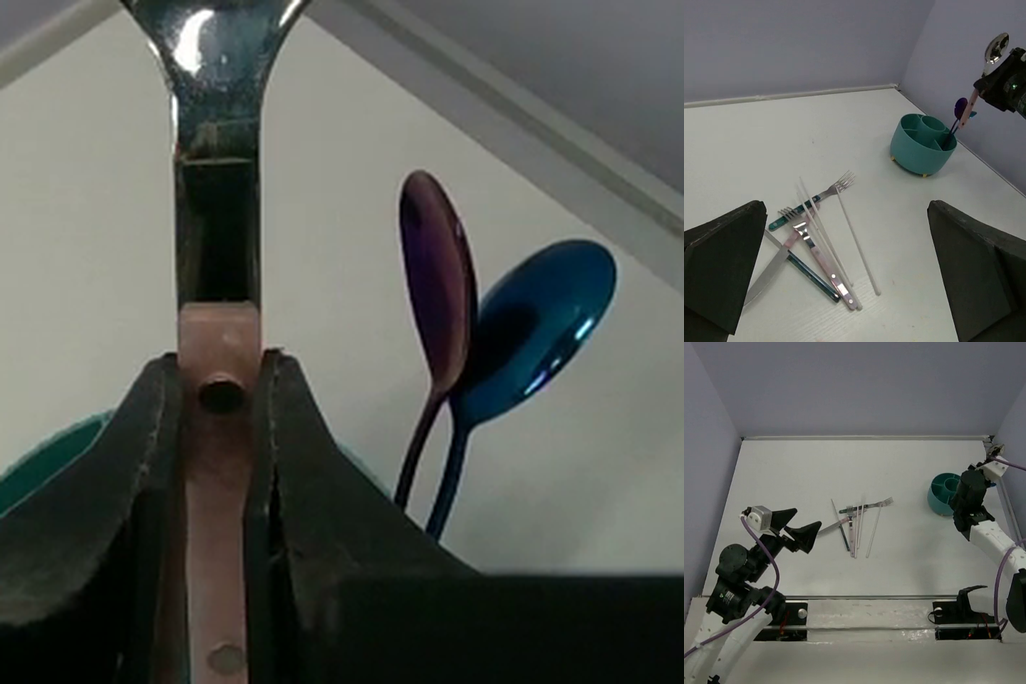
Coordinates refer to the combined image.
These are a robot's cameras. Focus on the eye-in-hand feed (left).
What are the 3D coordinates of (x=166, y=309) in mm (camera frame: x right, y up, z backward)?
(-76, 14, -440)

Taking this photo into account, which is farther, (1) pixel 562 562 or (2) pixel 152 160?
(2) pixel 152 160

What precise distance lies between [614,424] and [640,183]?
0.414 ft

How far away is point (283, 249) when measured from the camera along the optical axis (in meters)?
0.449

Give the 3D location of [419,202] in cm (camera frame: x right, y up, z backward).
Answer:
(1.9, 3.5, -25.5)

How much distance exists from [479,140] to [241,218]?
0.373m

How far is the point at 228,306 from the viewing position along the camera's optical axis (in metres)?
0.131

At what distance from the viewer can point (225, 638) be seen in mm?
127

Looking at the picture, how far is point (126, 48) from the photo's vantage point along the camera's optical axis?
1.746ft

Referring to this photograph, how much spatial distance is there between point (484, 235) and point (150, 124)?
0.585ft

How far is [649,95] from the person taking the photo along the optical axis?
0.454 m

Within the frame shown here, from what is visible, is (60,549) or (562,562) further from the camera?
(562,562)

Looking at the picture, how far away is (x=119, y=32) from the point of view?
0.539 meters

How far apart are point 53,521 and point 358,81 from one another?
16.92 inches

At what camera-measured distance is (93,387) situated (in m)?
0.425

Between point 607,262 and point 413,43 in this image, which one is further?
point 413,43

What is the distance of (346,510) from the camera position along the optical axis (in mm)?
94
